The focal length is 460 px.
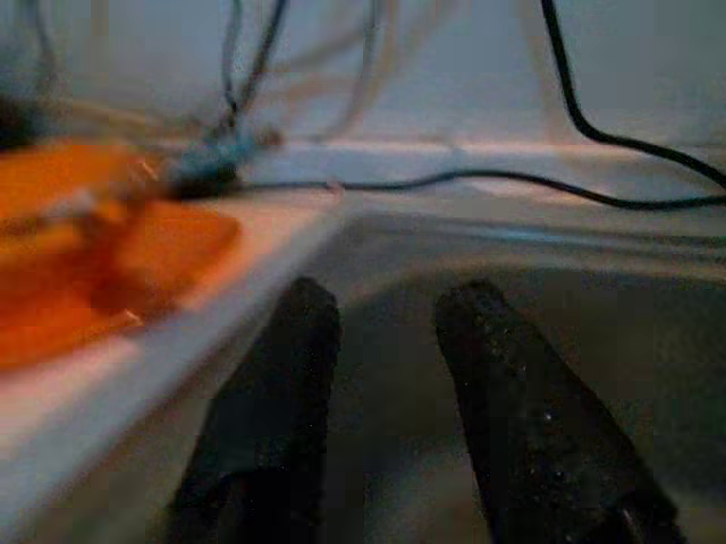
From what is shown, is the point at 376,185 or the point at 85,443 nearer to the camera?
the point at 85,443

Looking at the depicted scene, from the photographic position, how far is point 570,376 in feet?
0.23

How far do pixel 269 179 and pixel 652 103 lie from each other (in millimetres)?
281

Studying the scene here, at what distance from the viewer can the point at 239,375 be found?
7.1 cm

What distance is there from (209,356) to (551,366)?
17.5 cm

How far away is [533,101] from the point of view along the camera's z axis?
0.30 metres

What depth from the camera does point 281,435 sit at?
0.06 metres

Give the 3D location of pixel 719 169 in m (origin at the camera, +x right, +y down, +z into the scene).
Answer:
(0.216, -0.058, 0.273)

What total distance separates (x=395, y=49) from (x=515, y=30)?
3.11 inches

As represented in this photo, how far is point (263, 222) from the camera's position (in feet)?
1.11

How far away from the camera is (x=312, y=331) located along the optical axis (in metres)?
0.08

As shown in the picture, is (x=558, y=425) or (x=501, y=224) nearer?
(x=558, y=425)

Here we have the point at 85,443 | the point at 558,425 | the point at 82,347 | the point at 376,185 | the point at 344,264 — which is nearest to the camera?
the point at 558,425

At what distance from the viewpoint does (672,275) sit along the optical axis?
0.24 metres

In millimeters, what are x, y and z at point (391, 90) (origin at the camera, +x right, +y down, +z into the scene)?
(24, -127, 330)

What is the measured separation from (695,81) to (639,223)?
0.276ft

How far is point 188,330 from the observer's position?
0.23 m

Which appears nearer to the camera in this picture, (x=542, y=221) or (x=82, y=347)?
(x=82, y=347)

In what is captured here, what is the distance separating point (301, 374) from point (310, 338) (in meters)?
0.01

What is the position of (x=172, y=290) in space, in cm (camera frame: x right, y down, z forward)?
(-9.9, 1.3, 24.8)

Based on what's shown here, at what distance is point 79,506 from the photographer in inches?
5.90

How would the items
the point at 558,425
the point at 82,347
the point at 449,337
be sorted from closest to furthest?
the point at 558,425
the point at 449,337
the point at 82,347

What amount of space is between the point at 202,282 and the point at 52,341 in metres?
0.08
